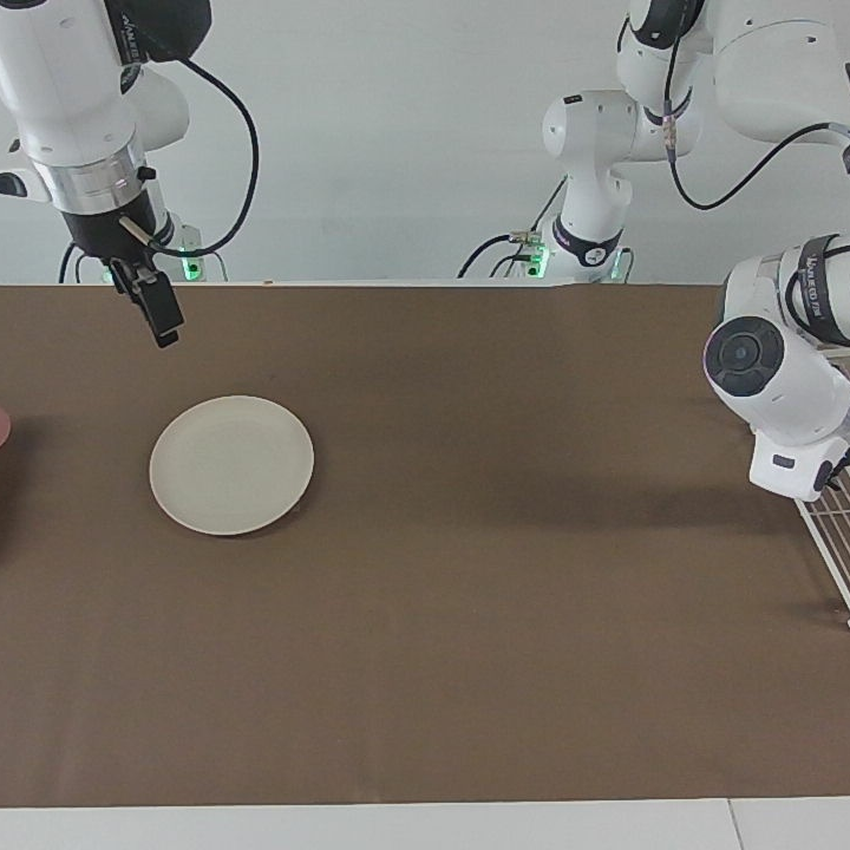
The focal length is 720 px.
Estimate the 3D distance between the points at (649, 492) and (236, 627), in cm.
59.1
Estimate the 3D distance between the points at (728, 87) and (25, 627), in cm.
99.4
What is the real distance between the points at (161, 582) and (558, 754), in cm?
52.2
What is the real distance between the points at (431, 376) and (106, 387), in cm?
50.1
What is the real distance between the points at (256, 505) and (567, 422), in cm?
47.7
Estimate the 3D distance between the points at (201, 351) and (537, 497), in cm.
56.8
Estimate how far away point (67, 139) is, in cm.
52.9
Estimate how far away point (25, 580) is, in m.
0.927
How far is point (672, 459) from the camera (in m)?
1.048
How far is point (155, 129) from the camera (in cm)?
110.5
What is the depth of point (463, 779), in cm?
79.7
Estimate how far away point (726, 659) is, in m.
0.880
